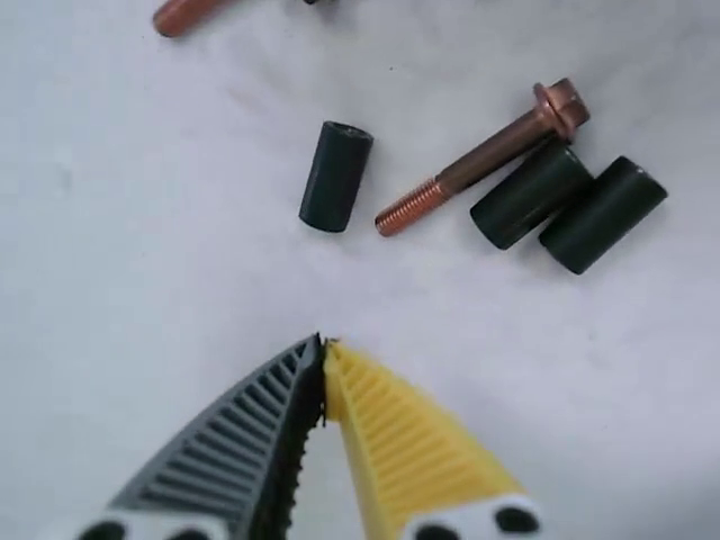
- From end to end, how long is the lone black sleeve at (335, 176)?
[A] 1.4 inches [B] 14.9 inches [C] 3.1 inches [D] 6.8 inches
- A
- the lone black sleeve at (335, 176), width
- 0.7 inches
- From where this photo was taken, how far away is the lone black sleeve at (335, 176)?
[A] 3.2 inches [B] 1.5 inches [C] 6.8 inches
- C
